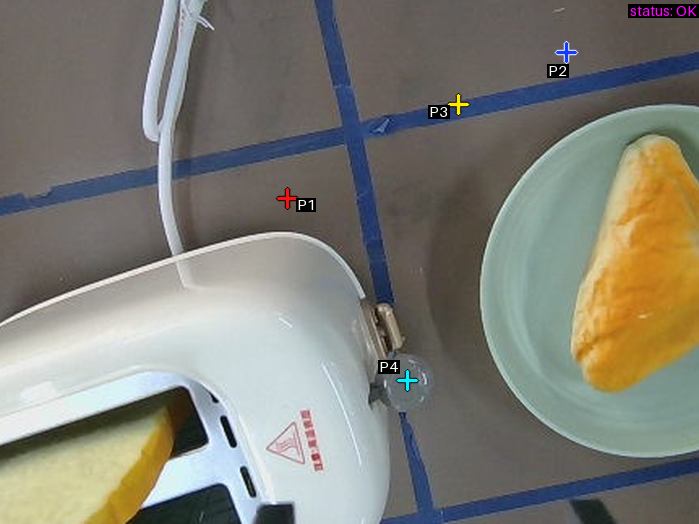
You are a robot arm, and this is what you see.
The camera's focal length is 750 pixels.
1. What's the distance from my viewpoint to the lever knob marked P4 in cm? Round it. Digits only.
31
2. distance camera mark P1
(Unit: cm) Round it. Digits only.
43
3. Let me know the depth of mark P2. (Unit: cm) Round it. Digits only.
41
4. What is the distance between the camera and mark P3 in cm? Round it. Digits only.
42
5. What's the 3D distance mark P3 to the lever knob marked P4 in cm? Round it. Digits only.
18
